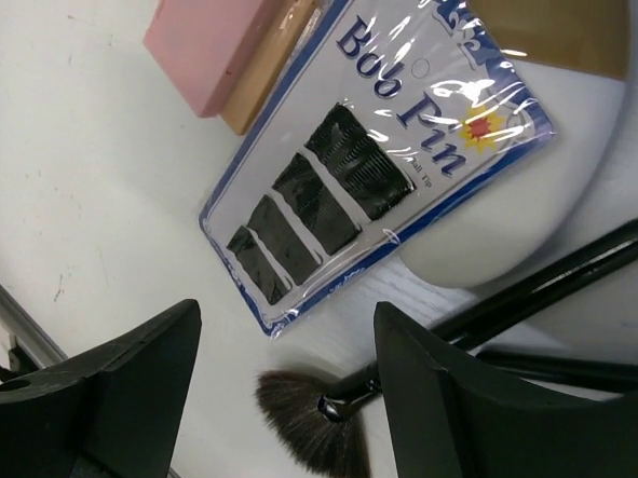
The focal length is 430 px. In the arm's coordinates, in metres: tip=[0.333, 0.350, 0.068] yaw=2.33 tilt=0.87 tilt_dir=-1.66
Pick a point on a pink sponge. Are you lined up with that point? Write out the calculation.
Pink sponge: at (202, 42)
Spot straight below the gripper: (340, 284)
Offset right in the picture: about -0.063 m
Offset up in the picture: about 0.099 m
Picture right, in the arm's axes = (cos(yaw), sin(yaw)) = (cos(2.33), sin(2.33)) = (-0.688, 0.725)
Picture up, in the arm's axes = (-sin(yaw), cos(yaw)) = (-0.725, -0.688)
Move = offset right * picture right + offset up * picture up = -0.063 * (-0.688, 0.725) + 0.099 * (-0.725, -0.688) = (-0.028, -0.114) m
Goal = tip + move = (0.333, 0.350) + (-0.028, -0.114) = (0.305, 0.236) m
Distance to move = sqrt((-0.028)^2 + (-0.114)^2) = 0.117 m
Lined up (within 0.02 m)? 0.117 >= 0.02, so no
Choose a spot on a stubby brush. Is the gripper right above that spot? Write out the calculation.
Stubby brush: at (312, 414)
Spot straight below the gripper: (340, 284)
Offset right in the picture: about -0.014 m
Offset up in the picture: about -0.070 m
Picture right, in the arm's axes = (cos(yaw), sin(yaw)) = (cos(2.33), sin(2.33)) = (-0.688, 0.725)
Picture up, in the arm's axes = (-sin(yaw), cos(yaw)) = (-0.725, -0.688)
Move = offset right * picture right + offset up * picture up = -0.014 * (-0.688, 0.725) + (-0.070) * (-0.725, -0.688) = (0.060, 0.038) m
Goal = tip + move = (0.333, 0.350) + (0.060, 0.038) = (0.393, 0.388) m
Distance to move = sqrt(0.060^2 + 0.038^2) = 0.071 m
Lined up (within 0.02 m)? 0.071 >= 0.02, so no
